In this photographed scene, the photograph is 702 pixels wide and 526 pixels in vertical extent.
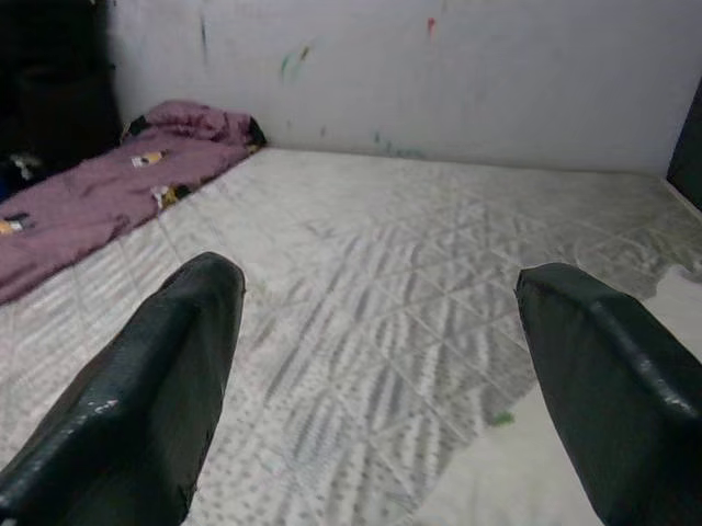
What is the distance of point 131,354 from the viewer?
0.201 ft

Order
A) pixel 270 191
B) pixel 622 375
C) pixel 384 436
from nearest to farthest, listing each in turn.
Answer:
pixel 622 375, pixel 384 436, pixel 270 191

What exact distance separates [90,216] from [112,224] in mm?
76

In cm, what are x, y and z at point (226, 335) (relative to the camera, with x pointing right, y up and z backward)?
(-2.5, -1.5, -8.9)

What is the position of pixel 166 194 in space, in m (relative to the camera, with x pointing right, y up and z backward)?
(-0.459, 0.164, -1.114)

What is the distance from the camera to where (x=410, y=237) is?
3.124ft

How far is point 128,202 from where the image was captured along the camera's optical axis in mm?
1083

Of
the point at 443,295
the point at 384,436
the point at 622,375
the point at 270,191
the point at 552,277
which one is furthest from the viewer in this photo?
the point at 270,191

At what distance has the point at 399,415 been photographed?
0.552 m

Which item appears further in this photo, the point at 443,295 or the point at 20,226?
the point at 20,226

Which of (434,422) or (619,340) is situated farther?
(434,422)

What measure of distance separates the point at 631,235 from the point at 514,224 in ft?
0.782

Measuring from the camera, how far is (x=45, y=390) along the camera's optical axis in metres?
0.600

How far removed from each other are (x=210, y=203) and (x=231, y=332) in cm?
109.3

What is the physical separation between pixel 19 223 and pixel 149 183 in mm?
296

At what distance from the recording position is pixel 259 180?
1251 millimetres

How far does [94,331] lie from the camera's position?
704 mm

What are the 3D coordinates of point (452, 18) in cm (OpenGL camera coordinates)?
(27.6, 65.6, -120.4)

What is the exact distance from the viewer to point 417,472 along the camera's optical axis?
1.591 feet

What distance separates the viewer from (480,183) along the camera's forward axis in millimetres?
1206

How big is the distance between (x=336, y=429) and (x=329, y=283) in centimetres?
31.3

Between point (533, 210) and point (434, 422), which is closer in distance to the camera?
point (434, 422)

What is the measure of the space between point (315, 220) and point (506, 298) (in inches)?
18.17
